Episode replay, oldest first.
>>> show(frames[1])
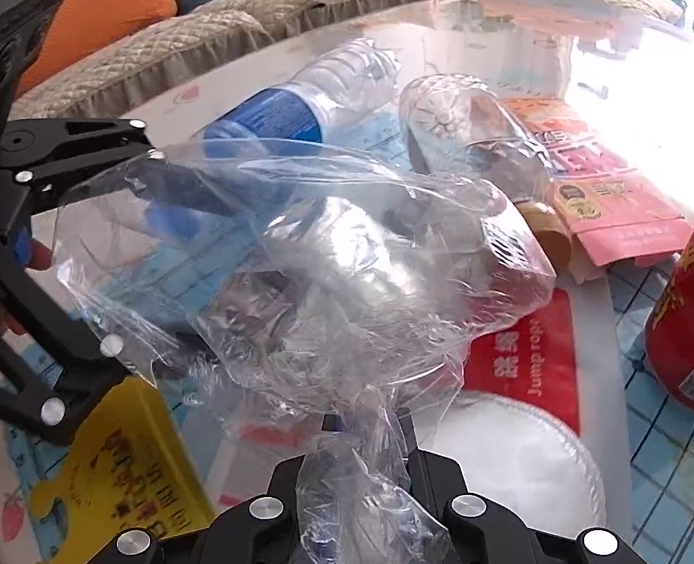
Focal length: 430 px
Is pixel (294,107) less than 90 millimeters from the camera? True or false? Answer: false
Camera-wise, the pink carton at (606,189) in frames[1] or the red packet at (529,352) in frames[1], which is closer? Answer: the red packet
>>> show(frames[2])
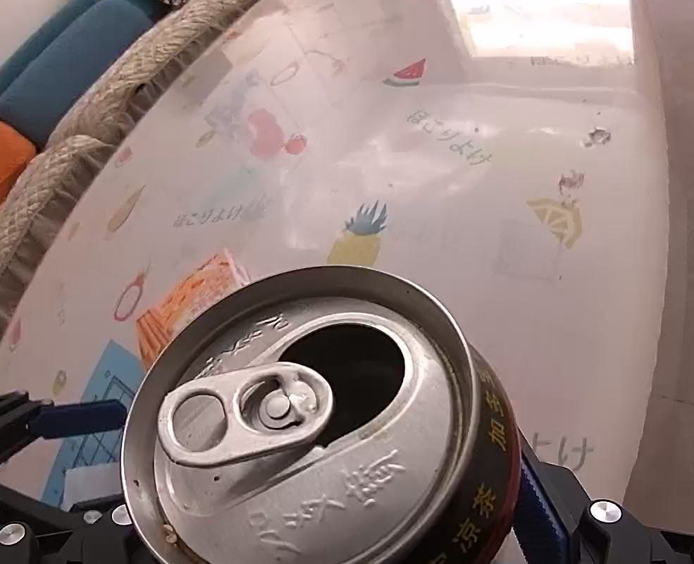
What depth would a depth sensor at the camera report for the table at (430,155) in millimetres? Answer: about 264 millimeters
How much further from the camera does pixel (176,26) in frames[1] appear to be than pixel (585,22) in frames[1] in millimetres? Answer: about 347 millimeters
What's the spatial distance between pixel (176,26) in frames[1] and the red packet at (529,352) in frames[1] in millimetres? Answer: about 1142 millimeters
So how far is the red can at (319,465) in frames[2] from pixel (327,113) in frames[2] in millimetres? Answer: about 323 millimeters
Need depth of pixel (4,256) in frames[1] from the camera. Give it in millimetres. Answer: about 105 millimeters
